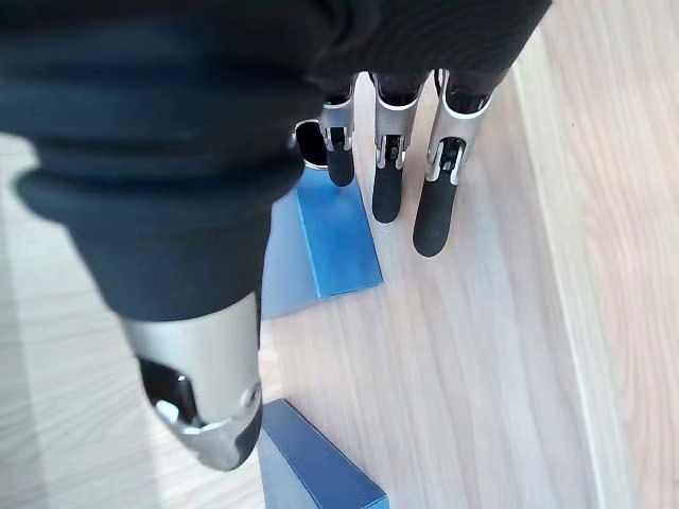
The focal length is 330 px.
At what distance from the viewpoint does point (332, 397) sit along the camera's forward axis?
0.879ft

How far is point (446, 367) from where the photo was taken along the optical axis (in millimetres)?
155

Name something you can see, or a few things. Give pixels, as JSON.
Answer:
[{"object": "blue folder", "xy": [336, 242]}, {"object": "light wooden shelf", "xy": [479, 382]}]

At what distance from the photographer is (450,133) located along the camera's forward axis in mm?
109

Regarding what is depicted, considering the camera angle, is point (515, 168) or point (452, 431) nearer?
point (515, 168)

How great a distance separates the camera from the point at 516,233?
0.117 m

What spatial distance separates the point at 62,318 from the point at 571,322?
0.422 meters

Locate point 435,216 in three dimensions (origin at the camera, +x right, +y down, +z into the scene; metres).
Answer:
(0.043, -0.021, 0.128)

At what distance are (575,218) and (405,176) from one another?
71mm

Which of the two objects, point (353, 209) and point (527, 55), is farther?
point (353, 209)

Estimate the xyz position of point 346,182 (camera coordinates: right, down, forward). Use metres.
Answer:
(0.012, -0.046, 0.171)

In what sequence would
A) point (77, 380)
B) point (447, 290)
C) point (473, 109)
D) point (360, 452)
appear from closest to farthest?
point (473, 109) → point (447, 290) → point (360, 452) → point (77, 380)

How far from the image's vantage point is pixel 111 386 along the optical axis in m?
0.354

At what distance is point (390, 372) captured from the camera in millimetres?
192

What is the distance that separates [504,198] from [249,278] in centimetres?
9.7

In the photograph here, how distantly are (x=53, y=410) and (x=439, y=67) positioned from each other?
1.408 feet

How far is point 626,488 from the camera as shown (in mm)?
109

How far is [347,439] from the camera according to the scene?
25.6 cm
